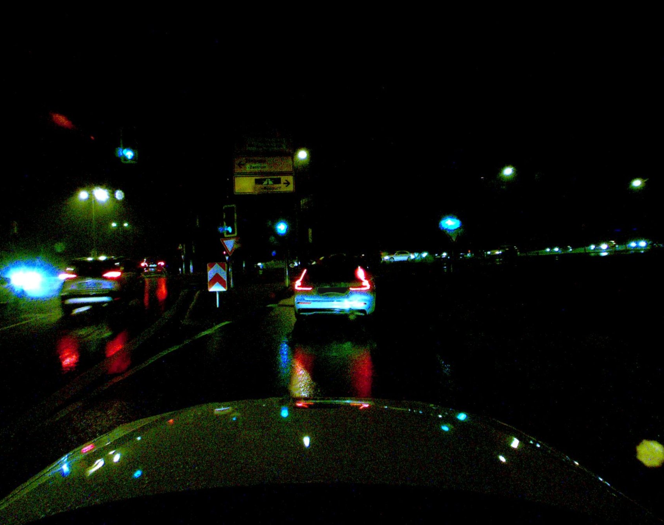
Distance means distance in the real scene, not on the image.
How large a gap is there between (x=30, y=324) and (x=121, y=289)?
2079 mm

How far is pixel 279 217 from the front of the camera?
1472 inches

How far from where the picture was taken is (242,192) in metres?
15.2

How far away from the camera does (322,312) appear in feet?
25.5

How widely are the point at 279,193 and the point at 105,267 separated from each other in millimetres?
9381

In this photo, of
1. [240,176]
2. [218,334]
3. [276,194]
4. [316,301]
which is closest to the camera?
[218,334]

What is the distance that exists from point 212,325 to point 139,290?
5.42 meters

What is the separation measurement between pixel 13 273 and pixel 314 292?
9571 mm

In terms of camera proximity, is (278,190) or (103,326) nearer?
(103,326)

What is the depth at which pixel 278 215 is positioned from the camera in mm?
37476

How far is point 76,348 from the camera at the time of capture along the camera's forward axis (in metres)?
9.10

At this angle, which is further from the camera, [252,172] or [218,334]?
[252,172]

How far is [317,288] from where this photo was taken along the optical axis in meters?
7.75

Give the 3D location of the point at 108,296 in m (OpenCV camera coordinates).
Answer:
(-5.80, 0.87, 9.43)

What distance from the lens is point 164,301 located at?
40.8ft

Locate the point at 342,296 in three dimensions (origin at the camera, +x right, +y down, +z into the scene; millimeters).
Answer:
(190, 670, 7773)

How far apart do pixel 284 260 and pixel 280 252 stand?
11271 mm

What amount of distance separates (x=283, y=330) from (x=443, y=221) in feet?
40.6

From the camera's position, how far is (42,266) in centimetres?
1095

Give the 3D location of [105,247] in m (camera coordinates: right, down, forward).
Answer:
(-5.96, -0.38, 9.49)

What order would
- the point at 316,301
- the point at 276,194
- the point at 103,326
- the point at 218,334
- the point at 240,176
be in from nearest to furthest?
the point at 218,334 < the point at 316,301 < the point at 103,326 < the point at 240,176 < the point at 276,194

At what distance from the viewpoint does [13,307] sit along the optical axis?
10521 mm

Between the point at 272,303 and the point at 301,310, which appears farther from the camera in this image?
the point at 272,303
